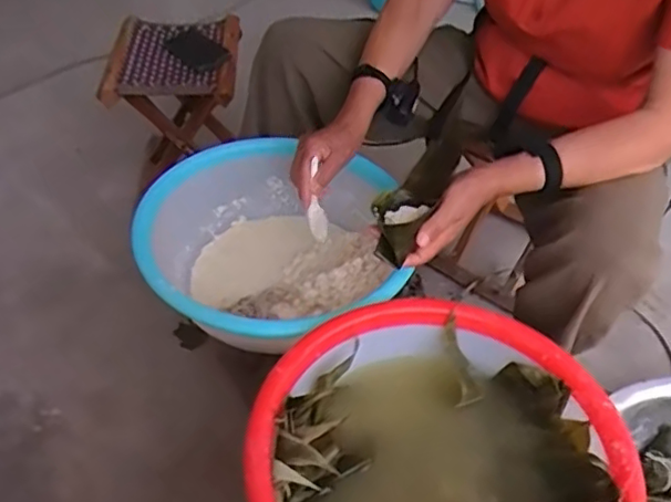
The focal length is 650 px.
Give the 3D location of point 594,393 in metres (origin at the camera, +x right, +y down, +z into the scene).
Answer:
(0.267, 0.147, 0.675)

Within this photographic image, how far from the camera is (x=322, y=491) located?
0.658m

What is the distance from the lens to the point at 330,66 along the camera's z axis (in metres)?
0.947

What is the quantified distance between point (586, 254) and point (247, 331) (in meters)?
0.379

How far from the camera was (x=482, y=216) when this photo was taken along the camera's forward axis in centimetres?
126.8

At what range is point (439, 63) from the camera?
1.001 meters

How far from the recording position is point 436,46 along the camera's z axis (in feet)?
3.230

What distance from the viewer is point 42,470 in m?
1.028

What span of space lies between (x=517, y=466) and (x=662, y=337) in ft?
1.957

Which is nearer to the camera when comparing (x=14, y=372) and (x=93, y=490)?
(x=93, y=490)

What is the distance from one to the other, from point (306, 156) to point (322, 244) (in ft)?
0.512

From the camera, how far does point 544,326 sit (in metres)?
0.805

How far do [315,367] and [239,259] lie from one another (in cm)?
31.2

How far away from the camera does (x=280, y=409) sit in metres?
0.657

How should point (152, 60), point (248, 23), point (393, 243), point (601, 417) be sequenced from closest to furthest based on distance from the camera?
point (601, 417), point (393, 243), point (152, 60), point (248, 23)

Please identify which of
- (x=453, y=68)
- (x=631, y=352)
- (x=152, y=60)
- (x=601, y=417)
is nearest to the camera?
(x=601, y=417)

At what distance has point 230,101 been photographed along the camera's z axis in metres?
1.223

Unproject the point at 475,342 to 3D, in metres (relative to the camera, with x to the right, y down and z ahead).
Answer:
(0.161, 0.105, 0.750)

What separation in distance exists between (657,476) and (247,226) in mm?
682

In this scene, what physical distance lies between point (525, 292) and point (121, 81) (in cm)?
90.0

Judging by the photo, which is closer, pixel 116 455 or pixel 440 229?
pixel 440 229

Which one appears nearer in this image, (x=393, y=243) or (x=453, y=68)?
(x=393, y=243)

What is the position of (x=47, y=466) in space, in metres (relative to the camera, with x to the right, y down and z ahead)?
(-0.454, 0.339, 1.028)
